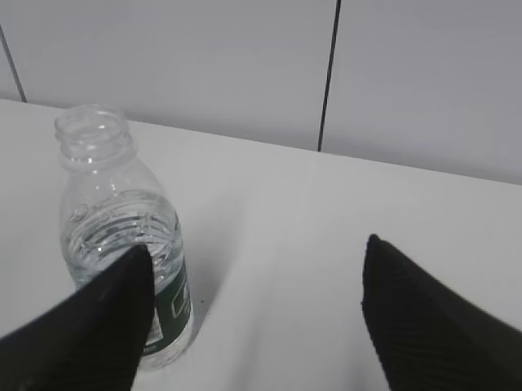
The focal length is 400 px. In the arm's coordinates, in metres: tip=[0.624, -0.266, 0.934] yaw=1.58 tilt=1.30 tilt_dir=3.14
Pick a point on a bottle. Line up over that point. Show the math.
Bottle: at (114, 208)
Spot straight below the gripper: below the picture
Gap right in the picture ≈ -0.069 m
Gap up in the picture ≈ 0.070 m
Picture right, in the arm's axes = (cos(yaw), sin(yaw)) = (cos(1.58), sin(1.58)) = (-0.009, 1.000)
Picture up, in the arm's axes = (-sin(yaw), cos(yaw)) = (-1.000, -0.009)
Move = gap right · picture right + gap up · picture up = -0.069 · (-0.009, 1.000) + 0.070 · (-1.000, -0.009) = (-0.069, -0.070) m
New position = tip + move = (0.624, -0.266) + (-0.069, -0.070) = (0.555, -0.336) m
Length of the move = √((-0.069)² + (-0.070)²) = 0.098 m
Lined up before moving (within 0.02 m)? 0.098 ≥ 0.02, so no
